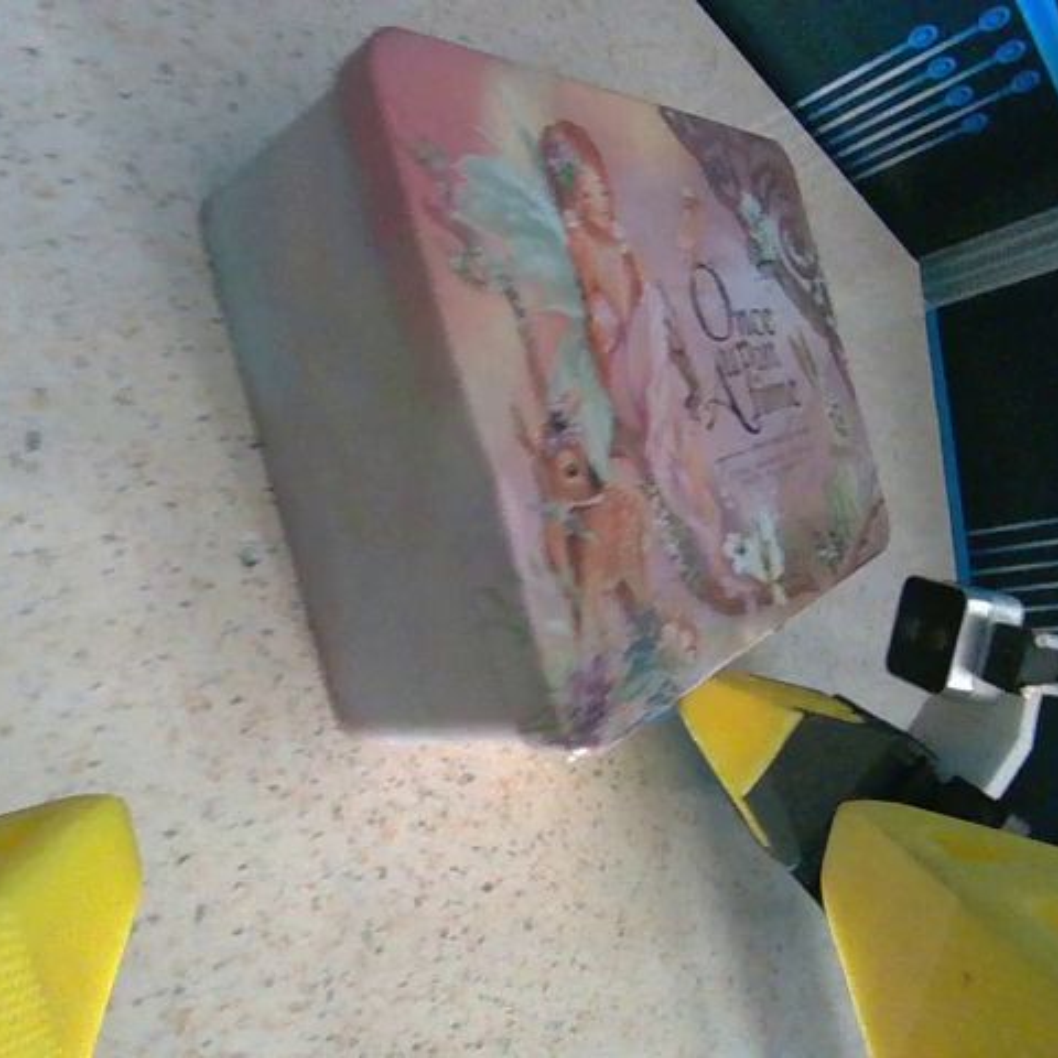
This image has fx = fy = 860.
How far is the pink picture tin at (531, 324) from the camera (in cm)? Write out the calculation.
Real size ~ 17.6 cm
Edge pixels: (455, 48), (642, 721)
Size in the image = sqrt((642 - 455)**2 + (721 - 48)**2) = 698 px
Depth = focal length * real size / size in the image = 860 * 17.6 / 698 = 21.7 cm
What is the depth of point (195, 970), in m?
0.213
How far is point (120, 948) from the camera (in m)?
0.091
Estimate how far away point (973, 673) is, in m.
0.306
